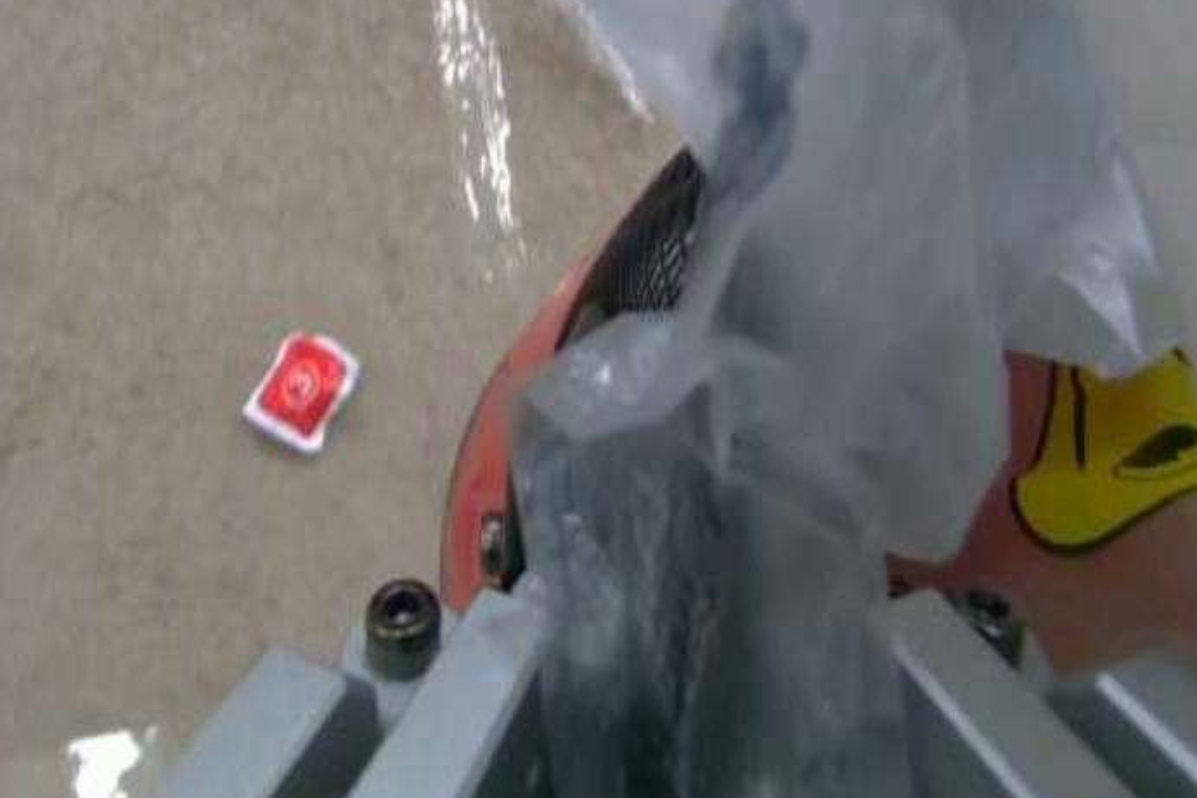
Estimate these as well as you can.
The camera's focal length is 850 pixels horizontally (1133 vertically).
(1) How about the small red square sachet, does it exceed 10 cm across? True or false?
Solution: False
